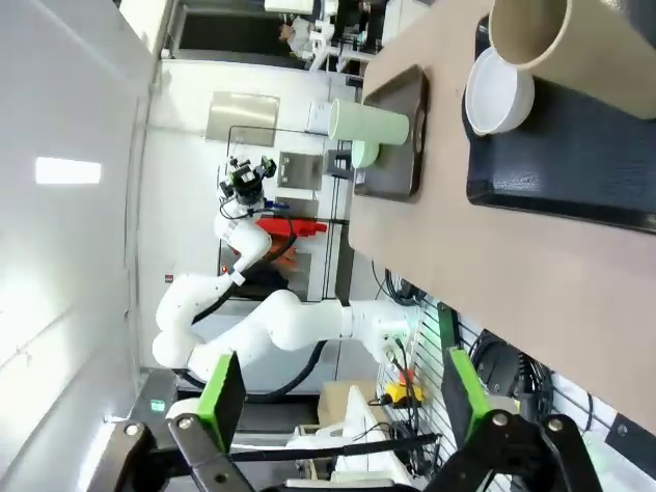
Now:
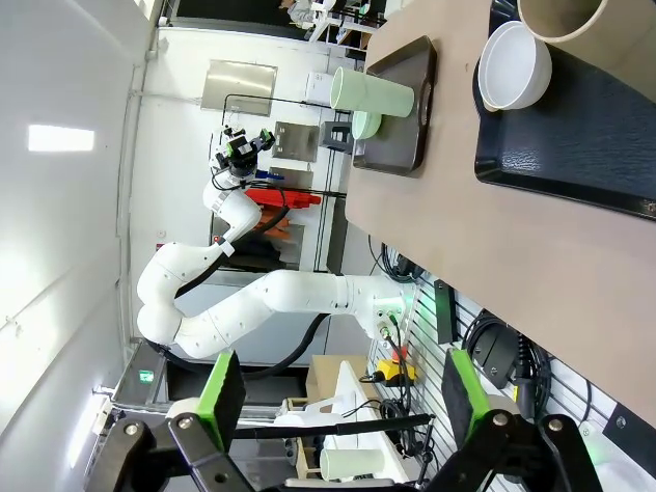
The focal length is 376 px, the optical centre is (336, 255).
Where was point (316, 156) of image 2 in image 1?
[320, 184]
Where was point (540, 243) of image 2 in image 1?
[531, 260]
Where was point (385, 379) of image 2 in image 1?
[393, 401]
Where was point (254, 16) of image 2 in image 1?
[255, 47]
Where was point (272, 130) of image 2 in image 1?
[275, 159]
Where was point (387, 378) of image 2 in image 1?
[395, 400]
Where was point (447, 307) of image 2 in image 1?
[451, 328]
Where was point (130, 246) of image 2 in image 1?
[138, 277]
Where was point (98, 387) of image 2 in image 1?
[109, 417]
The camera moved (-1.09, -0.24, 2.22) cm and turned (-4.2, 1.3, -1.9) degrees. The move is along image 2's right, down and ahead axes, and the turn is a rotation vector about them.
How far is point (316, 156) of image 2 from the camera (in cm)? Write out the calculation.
Same point in image 1: (320, 184)
Lens distortion: small
Without the rotation = (320, 184) rotated by (4.2, -1.3, 1.9) degrees = (314, 154)
Shift in x = 314 − 316 = -2 px, too small to triangulate
Depth ≈ 409.5 cm
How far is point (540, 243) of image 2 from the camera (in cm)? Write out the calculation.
Same point in image 1: (531, 260)
Lens distortion: too large to triangulate
Depth ≈ 39.0 cm
